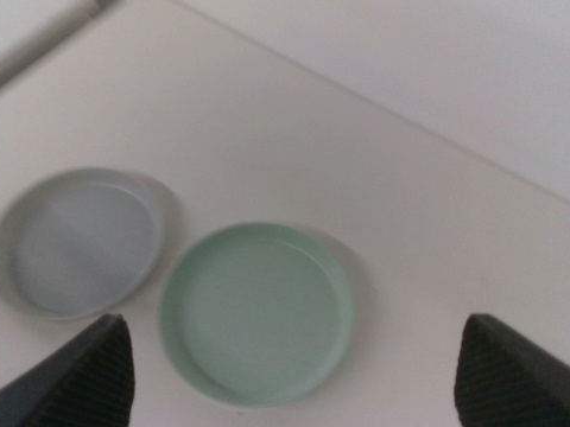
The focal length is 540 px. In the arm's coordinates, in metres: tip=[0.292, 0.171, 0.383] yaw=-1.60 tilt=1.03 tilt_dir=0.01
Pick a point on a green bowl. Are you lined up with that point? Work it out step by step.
Green bowl: pixel (258, 311)
Spot straight below the gripper: below the picture
Gap right in the picture: about -0.037 m
Gap up in the picture: about 0.207 m
Picture right, in the arm's axes = (cos(yaw), sin(yaw)) = (cos(-1.60), sin(-1.60)) = (-0.029, -1.000)
Picture up, in the arm's axes = (-sin(yaw), cos(yaw)) = (1.000, -0.029)
Move = gap right * picture right + gap up * picture up = -0.037 * (-0.029, -1.000) + 0.207 * (1.000, -0.029) = (0.208, 0.031) m
Goal = tip + move = (0.292, 0.171) + (0.208, 0.031) = (0.500, 0.202) m
Length of the move = sqrt(0.208^2 + 0.031^2) = 0.210 m
Lined up (within 0.02 m)? 0.210 >= 0.02, so no
